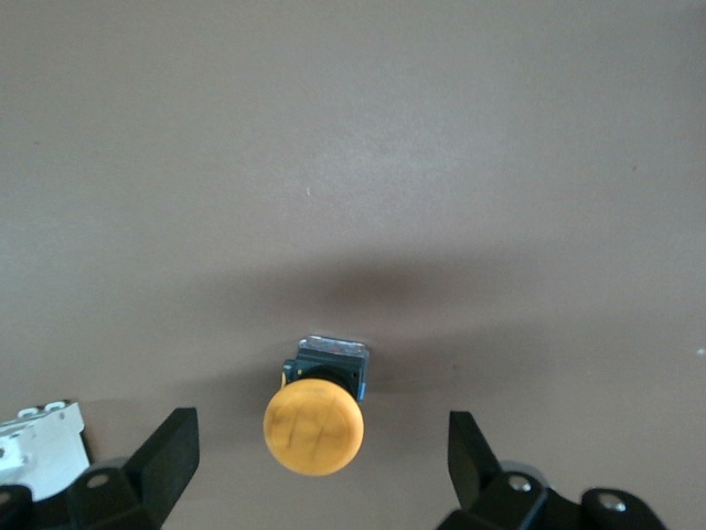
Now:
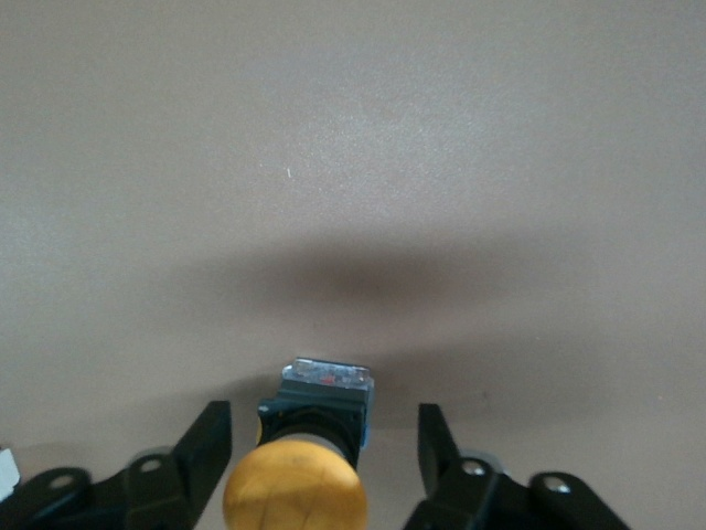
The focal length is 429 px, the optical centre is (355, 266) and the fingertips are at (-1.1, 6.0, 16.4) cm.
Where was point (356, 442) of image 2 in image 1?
[355, 392]
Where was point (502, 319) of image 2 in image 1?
[471, 312]
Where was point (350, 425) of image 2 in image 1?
[351, 379]
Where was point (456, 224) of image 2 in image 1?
[435, 235]
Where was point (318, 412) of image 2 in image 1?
[328, 369]
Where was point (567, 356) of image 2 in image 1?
[519, 340]
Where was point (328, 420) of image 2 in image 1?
[335, 374]
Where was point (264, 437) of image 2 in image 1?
[288, 383]
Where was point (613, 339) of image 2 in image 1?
[554, 328]
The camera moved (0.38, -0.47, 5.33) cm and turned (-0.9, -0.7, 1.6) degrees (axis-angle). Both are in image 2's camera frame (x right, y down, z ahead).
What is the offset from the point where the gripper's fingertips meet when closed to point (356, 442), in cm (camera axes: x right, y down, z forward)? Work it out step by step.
Match in image 1: (355, 392)
Lens distortion: small
With the camera's turn undone = (355, 392) rotated by (0.9, 0.7, -1.6) degrees = (364, 385)
Disparity in y = 385 - 442 = -57 px
Pixels from centre = 385 - 266 = 119 px
Depth = (focal length · move down - pixels from centre · move ahead) / disparity = (429 · (-0.47) - 119 · 5.33) / (-57) = (-201.63 - 634.27) / (-57) = -835.9 / (-57) = 14.7 cm
Right of the camera = (x - centre x) · depth / focal length = (356 - 355) · 14.7 / 429 = 0.0 cm
Down from the camera = (y - centre y) · depth / focal length = (442 - 266) · 14.7 / 429 = 6.0 cm
From the fingertips = (right, down, depth) - fingertips = (0.0, 6.0, 14.7) - (-1.1, 6.0, 16.4) = (1.1, 0.0, -1.7) cm
Would closing now pinch that exact spot? yes
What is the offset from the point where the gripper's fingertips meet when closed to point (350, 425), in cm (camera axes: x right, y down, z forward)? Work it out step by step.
Match in image 1: (351, 379)
Lens distortion: small
With the camera's turn undone = (351, 379) rotated by (0.9, 0.7, -1.6) degrees = (359, 372)
Disparity in y = 372 - 425 = -53 px
Pixels from centre = 372 - 266 = 106 px
Depth = (focal length · move down - pixels from centre · move ahead) / disparity = (429 · (-0.47) - 106 · 5.33) / (-53) = (-201.63 - 564.98) / (-53) = -766.61 / (-53) = 14.5 cm
Right of the camera = (x - centre x) · depth / focal length = (350 - 355) · 14.5 / 429 = -0.2 cm
Down from the camera = (y - centre y) · depth / focal length = (425 - 266) · 14.5 / 429 = 5.4 cm
From the fingertips = (right, down, depth) - fingertips = (-0.2, 5.4, 14.5) - (-1.1, 6.0, 16.4) = (0.9, -0.6, -1.9) cm
Would closing now pinch that exact spot? yes
